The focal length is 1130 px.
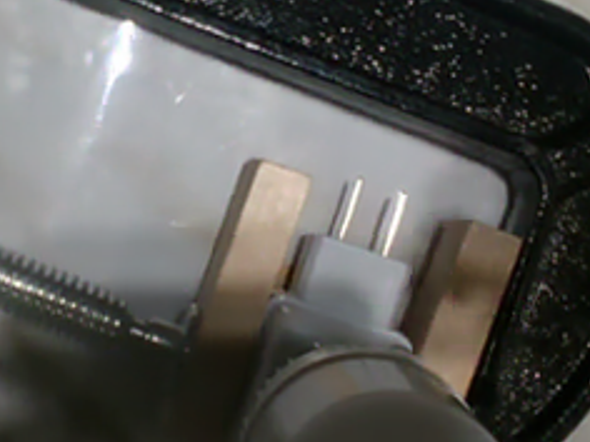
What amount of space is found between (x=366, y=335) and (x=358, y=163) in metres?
0.054

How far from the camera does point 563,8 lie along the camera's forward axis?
313 millimetres

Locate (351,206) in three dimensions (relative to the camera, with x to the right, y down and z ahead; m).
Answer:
(0.016, -0.004, 0.317)

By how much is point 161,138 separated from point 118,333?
0.181 feet

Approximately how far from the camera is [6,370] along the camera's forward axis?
307mm

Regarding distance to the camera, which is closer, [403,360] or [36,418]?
[403,360]

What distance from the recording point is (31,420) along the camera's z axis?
309 mm

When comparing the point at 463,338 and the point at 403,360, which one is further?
the point at 463,338

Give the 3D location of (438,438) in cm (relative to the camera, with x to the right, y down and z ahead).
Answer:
(2.4, 3.7, 19.7)

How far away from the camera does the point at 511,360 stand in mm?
311

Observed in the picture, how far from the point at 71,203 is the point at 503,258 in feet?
0.382

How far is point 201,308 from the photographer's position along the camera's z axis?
0.295 meters

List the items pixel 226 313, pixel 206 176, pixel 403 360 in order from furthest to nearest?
pixel 206 176, pixel 226 313, pixel 403 360

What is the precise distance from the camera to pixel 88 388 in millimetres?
311

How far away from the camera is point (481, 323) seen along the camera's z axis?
0.981ft

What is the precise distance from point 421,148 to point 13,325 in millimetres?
124

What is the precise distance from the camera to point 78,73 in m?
0.306

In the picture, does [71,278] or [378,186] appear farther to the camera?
[378,186]

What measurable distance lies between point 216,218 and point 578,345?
0.104 m

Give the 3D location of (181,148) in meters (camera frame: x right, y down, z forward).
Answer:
(-0.032, -0.020, 0.312)

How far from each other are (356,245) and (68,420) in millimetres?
94

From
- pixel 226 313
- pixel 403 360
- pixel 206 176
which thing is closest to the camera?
pixel 403 360

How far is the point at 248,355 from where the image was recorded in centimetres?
29.3
